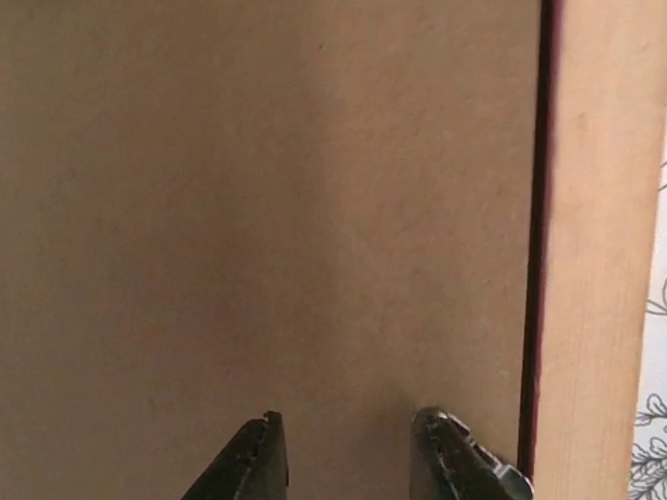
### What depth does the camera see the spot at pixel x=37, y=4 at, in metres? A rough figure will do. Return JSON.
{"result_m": 0.11}

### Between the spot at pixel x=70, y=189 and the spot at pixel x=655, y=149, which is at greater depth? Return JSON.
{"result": "spot at pixel x=70, y=189"}

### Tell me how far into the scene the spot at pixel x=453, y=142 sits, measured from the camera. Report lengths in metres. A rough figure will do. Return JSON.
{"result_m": 0.10}

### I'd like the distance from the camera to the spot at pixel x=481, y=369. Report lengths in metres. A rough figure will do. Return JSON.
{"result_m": 0.11}

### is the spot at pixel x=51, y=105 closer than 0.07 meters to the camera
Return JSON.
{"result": false}

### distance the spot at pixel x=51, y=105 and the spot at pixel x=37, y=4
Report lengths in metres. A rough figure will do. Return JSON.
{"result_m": 0.02}

